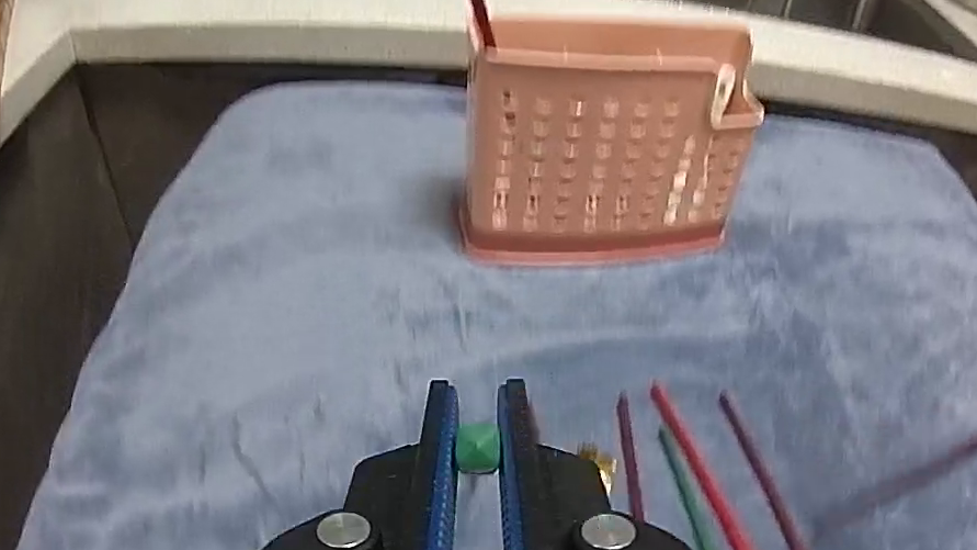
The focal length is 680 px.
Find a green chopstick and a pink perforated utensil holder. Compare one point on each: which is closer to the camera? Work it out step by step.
Green chopstick: at (672, 453), depth: about 32.7 cm
Pink perforated utensil holder: at (612, 137), depth: about 38.4 cm
Compare the depths: 32.7 < 38.4
Closer: green chopstick
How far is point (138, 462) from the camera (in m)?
0.304
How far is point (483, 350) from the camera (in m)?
0.379
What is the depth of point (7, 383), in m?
0.516
